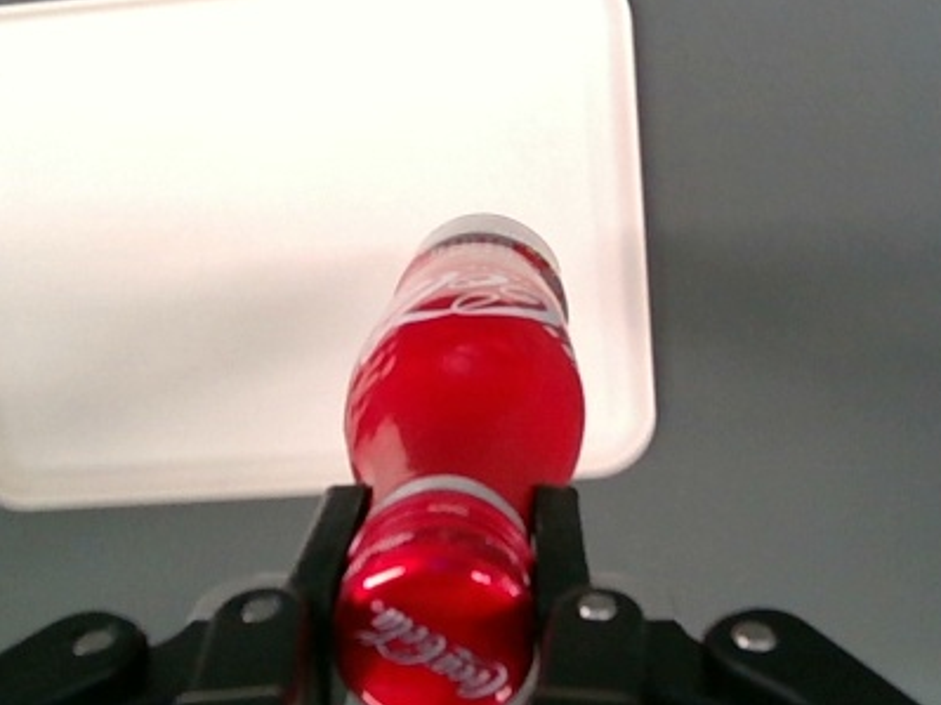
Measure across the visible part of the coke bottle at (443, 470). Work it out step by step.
True size ~ 4.4 cm
Endpoints: (352, 466), (569, 477)
Size in pixels = sqrt((569 - 352)**2 + (477 - 466)**2) = 217 px
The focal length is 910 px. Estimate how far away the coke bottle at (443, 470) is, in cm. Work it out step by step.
Distance = focal length * true size / size in pixels = 910 * 4.4 / 217 = 18.5 cm
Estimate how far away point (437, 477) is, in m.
0.15
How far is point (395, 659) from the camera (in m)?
0.13
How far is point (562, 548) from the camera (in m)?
0.13
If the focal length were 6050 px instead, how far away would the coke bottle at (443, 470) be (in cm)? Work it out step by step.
Distance = focal length * true size / size in pixels = 6050 * 4.4 / 217 = 122.7 cm
